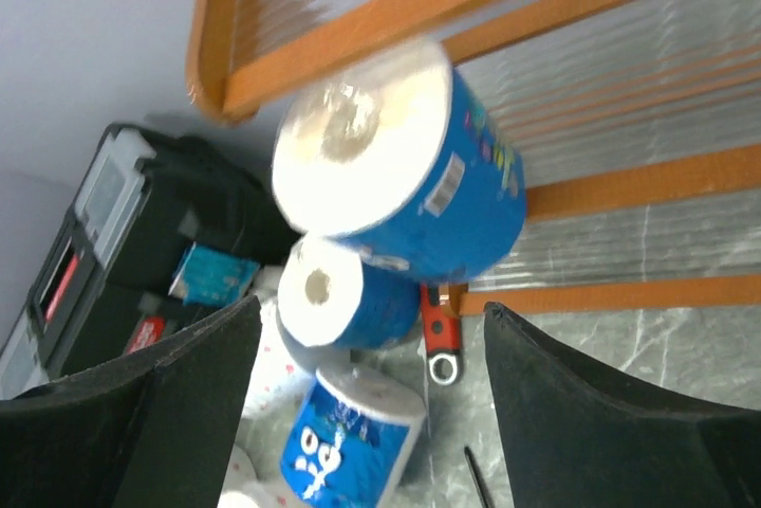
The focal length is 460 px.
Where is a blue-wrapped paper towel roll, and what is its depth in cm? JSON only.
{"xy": [357, 425], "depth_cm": 38.2}
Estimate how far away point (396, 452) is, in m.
0.396
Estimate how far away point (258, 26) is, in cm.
24.5
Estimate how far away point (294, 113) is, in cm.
25.2
